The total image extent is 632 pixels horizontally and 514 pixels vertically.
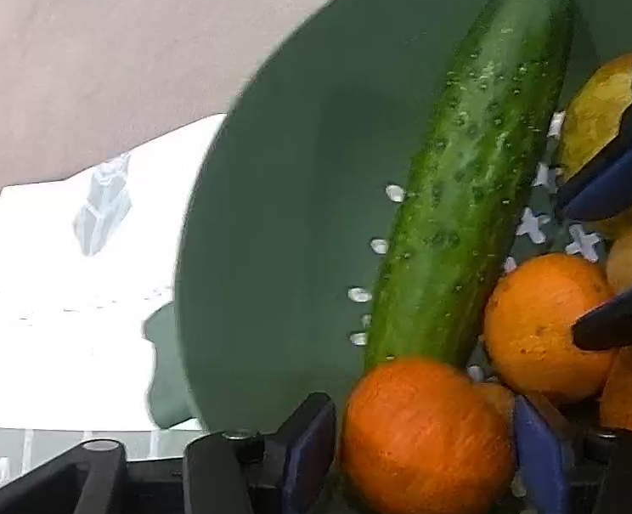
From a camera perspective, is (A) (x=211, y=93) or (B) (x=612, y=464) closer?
(B) (x=612, y=464)

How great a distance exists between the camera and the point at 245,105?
0.191 m

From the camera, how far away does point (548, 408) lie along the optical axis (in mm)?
132

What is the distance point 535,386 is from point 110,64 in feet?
1.125

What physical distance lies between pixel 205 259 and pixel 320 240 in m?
0.047

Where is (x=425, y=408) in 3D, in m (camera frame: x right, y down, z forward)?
(0.024, 0.035, 0.141)

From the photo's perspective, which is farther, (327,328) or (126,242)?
(126,242)

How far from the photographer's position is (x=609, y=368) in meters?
0.153

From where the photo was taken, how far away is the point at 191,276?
0.571ft

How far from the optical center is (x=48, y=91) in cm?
42.4

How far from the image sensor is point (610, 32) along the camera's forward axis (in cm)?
18.5

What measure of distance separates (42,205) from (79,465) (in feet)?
1.013

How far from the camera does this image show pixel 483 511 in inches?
5.47

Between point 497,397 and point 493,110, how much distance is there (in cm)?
8.1

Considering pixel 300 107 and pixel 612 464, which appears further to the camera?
pixel 300 107

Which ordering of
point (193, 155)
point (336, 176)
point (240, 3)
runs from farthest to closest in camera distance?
point (240, 3)
point (193, 155)
point (336, 176)

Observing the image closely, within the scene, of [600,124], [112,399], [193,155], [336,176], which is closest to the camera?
[600,124]

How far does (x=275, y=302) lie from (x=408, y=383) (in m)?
0.059

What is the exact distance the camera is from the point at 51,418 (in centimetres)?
29.3

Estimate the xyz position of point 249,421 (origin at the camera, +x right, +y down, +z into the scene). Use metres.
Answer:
(-0.018, 0.042, 0.158)

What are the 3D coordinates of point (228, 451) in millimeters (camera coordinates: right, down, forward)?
(-16, 34, 107)

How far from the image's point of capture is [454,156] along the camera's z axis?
0.176 metres

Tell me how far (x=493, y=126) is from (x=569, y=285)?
5.0cm
